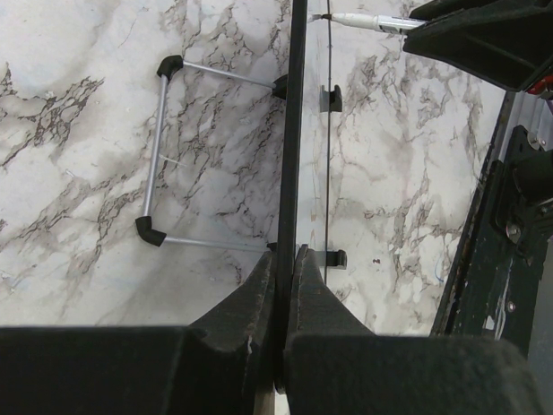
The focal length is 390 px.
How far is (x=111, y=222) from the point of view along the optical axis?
11.01 inches

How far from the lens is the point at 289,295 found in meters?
0.099

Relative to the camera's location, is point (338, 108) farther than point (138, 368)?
Yes

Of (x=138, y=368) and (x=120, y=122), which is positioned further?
(x=120, y=122)

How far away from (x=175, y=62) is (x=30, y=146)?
126mm

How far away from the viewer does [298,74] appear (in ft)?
0.453

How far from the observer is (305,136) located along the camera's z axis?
14.6cm

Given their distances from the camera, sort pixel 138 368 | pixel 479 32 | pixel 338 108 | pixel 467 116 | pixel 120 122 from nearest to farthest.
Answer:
pixel 138 368
pixel 479 32
pixel 120 122
pixel 338 108
pixel 467 116

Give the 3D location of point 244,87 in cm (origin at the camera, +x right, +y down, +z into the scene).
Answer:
(-2.9, -11.0, 35.8)

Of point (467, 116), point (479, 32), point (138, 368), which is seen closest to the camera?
point (138, 368)

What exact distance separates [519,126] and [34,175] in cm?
60.5

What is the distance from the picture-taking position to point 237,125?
0.344 metres

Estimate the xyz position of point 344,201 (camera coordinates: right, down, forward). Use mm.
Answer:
(68, -6, 379)

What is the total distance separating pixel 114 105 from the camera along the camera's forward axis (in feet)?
0.987

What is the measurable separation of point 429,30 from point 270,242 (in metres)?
0.197

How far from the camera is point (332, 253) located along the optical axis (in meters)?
0.342

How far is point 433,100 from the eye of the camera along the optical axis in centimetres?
48.7

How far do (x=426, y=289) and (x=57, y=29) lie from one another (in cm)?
40.0

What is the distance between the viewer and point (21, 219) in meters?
0.257

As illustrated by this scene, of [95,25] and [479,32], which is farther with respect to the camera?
[95,25]

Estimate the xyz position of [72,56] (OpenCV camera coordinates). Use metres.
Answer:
(-0.150, -0.112, 0.297)

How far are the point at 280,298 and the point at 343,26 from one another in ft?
1.394

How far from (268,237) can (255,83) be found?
14.6 cm
